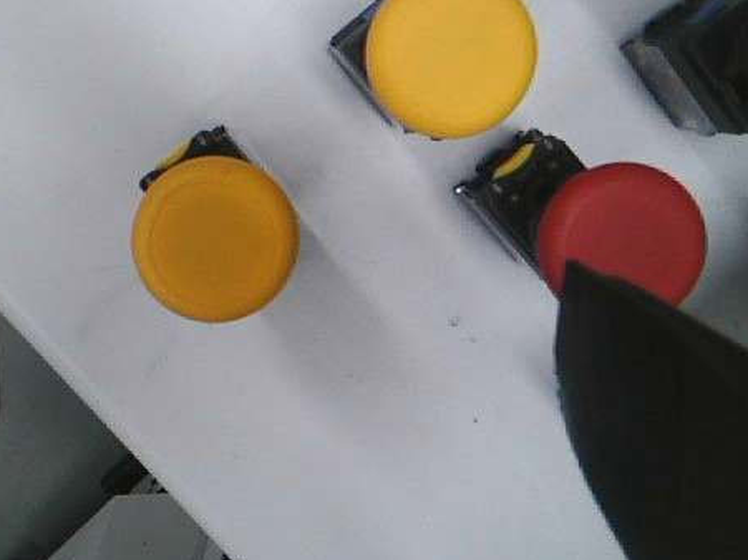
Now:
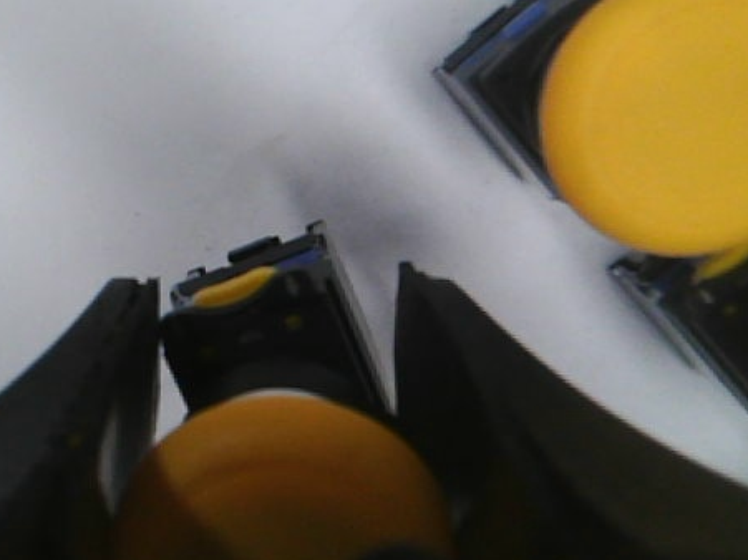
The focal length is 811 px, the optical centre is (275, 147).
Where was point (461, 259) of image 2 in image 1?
[351, 184]
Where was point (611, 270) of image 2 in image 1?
[454, 190]
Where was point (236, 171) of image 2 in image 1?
[190, 121]
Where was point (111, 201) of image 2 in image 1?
[101, 143]
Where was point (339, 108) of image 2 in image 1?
[263, 76]
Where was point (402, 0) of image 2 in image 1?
[305, 1]
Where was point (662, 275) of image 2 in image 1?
[478, 184]
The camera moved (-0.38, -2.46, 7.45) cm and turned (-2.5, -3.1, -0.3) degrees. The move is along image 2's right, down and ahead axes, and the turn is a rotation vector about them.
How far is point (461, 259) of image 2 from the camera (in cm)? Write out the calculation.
In image 1: (351, 184)
Lens distortion: small
With the camera's turn undone = (351, 184) rotated by (2.5, 3.1, 0.3) degrees = (395, 149)
Disparity in y = 149 - 259 = -110 px
Pixels from centre = 149 - 147 = 2 px
Depth = (focal length * move down - pixels from centre * move ahead) / disparity = (811 * (-2.46) - 2 * 7.45) / (-110) = (-1995.06 - 14.9) / (-110) = -2009.96 / (-110) = 18.3 cm
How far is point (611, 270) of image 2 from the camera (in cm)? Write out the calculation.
In image 1: (454, 190)
Lens distortion: small
With the camera's turn undone = (454, 190) rotated by (2.5, 3.1, 0.3) degrees = (500, 156)
Disparity in y = 156 - 270 = -114 px
Pixels from centre = 156 - 147 = 9 px
Depth = (focal length * move down - pixels from centre * move ahead) / disparity = (811 * (-2.46) - 9 * 7.45) / (-114) = (-1995.06 - 67.05) / (-114) = -2062.11 / (-114) = 18.1 cm
